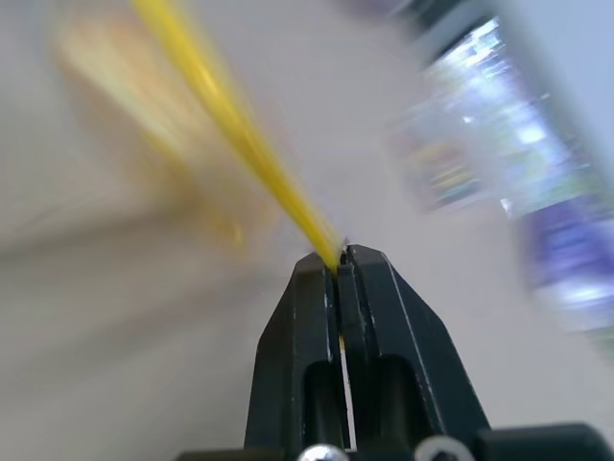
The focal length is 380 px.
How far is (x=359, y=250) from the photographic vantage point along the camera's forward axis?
0.289 ft

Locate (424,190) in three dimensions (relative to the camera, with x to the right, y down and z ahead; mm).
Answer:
(85, -28, 262)

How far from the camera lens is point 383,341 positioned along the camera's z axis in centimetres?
6.4

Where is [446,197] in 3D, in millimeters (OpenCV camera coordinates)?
(105, -25, 276)

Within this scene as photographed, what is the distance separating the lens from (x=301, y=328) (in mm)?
68

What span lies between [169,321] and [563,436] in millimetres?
99

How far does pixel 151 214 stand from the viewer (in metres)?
0.127

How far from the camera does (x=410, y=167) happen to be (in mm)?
262

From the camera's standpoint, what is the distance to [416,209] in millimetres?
248

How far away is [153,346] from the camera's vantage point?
0.110m

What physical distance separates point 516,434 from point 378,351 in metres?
0.022

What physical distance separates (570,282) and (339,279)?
1.136 feet

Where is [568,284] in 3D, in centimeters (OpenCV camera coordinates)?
(23.8, 4.8, 33.6)

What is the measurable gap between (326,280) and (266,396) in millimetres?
27

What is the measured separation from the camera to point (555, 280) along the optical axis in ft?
1.130

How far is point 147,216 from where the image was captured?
0.126 meters

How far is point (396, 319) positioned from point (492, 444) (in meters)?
0.024
